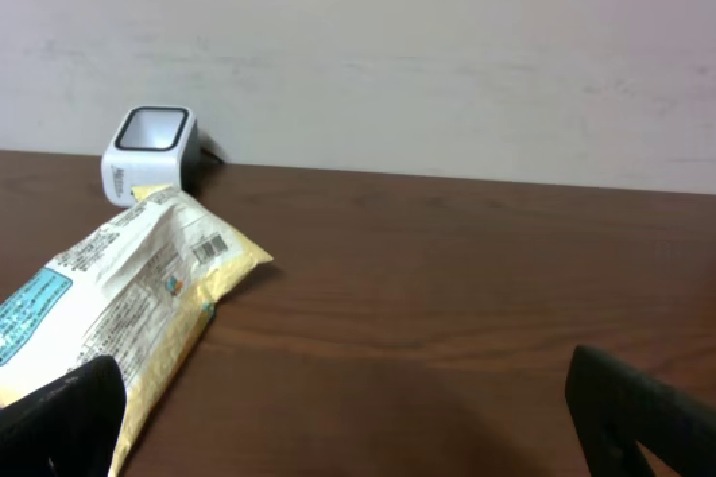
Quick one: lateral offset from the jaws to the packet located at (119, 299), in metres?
Left 0.137 m.
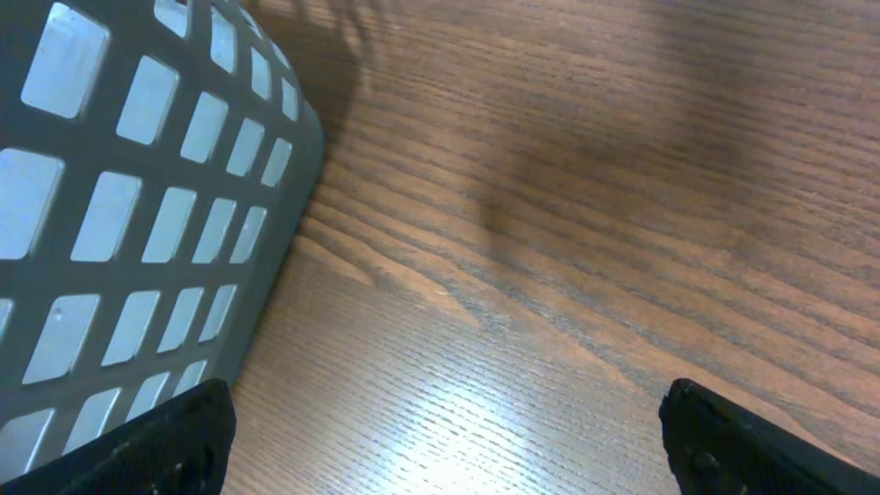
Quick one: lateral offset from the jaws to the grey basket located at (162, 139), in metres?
Left 0.077 m.
